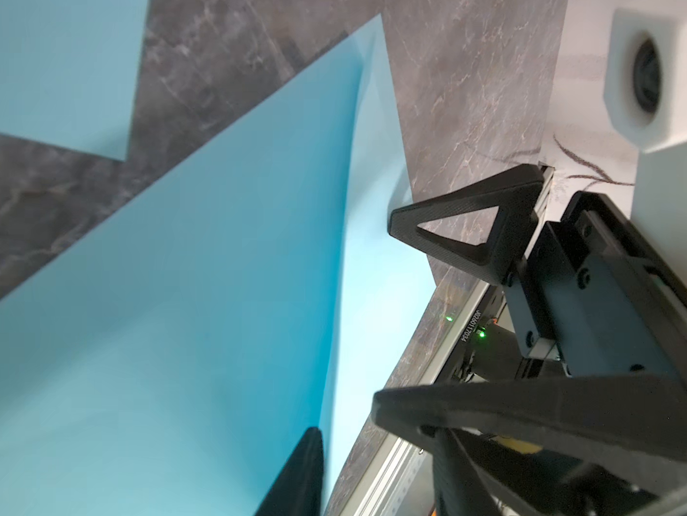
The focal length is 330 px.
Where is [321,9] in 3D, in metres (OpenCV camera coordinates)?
(-0.007, -0.076, 0.109)

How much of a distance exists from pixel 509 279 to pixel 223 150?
158 mm

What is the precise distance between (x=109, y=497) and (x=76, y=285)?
0.221 feet

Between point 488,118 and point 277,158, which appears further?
point 488,118

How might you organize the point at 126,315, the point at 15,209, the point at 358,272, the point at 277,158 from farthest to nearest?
the point at 358,272
the point at 277,158
the point at 126,315
the point at 15,209

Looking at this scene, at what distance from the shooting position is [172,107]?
8.7cm

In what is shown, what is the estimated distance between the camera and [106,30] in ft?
0.24

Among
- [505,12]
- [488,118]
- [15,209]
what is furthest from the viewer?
[488,118]

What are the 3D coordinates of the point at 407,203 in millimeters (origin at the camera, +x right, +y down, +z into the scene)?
(38, -30, 189)

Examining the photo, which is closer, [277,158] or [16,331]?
[16,331]

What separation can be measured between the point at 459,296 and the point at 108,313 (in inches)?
12.00

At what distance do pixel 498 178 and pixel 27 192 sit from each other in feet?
0.56

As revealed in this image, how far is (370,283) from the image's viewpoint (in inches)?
7.25

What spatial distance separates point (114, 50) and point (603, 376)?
131 mm

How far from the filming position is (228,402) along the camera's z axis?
13.0 centimetres

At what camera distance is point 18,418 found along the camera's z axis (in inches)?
3.27

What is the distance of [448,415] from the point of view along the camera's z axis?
0.08 meters

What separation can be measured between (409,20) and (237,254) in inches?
4.73

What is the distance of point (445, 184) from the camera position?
221mm

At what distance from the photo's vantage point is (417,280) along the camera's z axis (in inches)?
9.17

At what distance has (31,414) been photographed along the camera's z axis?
0.09m

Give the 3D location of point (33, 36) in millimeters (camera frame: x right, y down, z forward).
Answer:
(-57, -38, 67)

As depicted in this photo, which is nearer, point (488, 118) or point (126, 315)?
point (126, 315)
